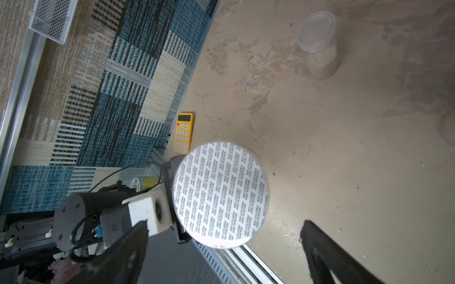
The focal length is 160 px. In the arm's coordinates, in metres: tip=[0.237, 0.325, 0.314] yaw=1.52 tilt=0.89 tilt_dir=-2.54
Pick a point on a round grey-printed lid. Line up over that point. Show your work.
Round grey-printed lid: pixel (220, 194)
Spot straight below the gripper: (253, 219)
Error right in the image ≈ -0.024 m
Error up in the image ≈ 0.017 m
Image right, in the arm's axes = (cos(yaw), sin(yaw)) = (cos(1.52), sin(1.52)) = (0.051, 0.999)
Image up, in the arm's axes = (-sin(yaw), cos(yaw)) = (-0.999, 0.051)
Move = error right × image right + error up × image up = -0.024 × (0.051, 0.999) + 0.017 × (-0.999, 0.051) = (-0.018, -0.023) m
Goal = tip + move = (0.237, 0.325) + (-0.018, -0.023) = (0.219, 0.302) m
Length of the move = √((-0.018)² + (-0.023)²) = 0.029 m
Already lined up (within 0.02 m)? 0.029 ≥ 0.02, so no
